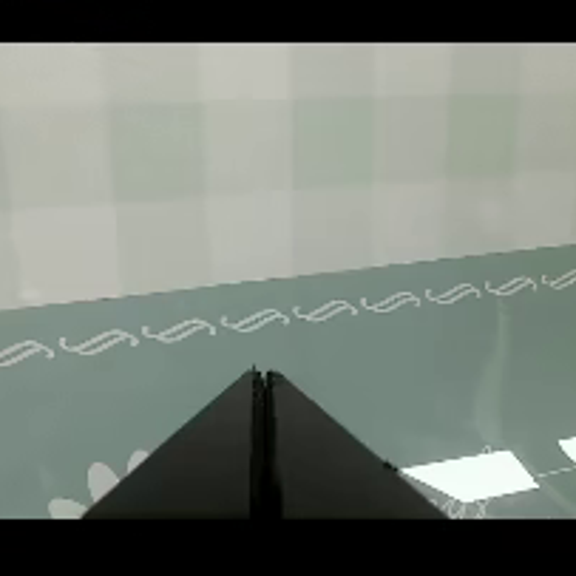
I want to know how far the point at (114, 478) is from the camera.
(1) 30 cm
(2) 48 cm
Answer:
1
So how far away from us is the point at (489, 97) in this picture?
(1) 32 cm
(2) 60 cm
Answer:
1
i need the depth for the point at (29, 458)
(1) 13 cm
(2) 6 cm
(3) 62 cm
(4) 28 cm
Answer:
4
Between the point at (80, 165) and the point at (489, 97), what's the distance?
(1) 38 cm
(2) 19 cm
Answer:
2
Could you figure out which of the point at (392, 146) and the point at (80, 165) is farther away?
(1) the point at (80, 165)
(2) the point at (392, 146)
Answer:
2
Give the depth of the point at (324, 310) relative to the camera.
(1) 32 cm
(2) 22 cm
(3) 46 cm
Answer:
1
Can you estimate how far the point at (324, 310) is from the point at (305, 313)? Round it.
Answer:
1 cm
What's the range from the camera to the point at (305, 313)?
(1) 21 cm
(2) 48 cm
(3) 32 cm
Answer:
3
